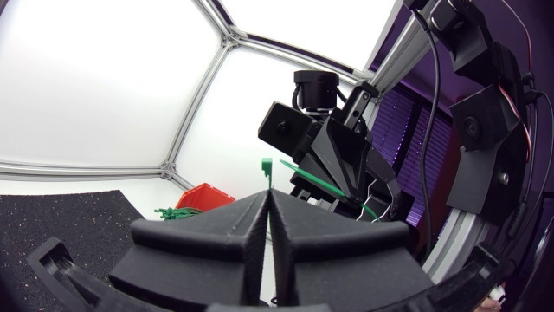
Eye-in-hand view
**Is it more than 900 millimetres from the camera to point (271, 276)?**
No

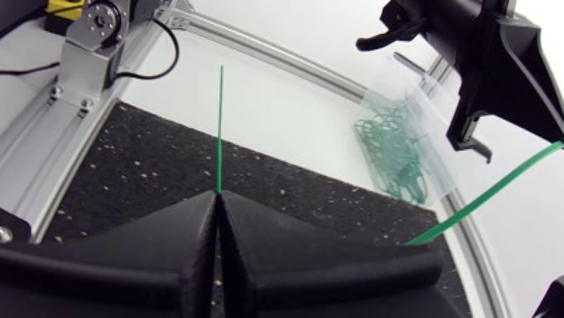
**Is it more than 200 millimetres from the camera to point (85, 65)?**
Yes

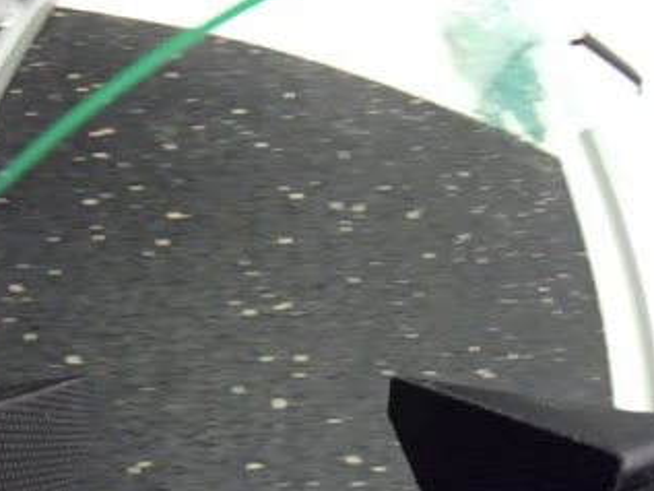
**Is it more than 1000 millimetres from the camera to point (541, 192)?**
No

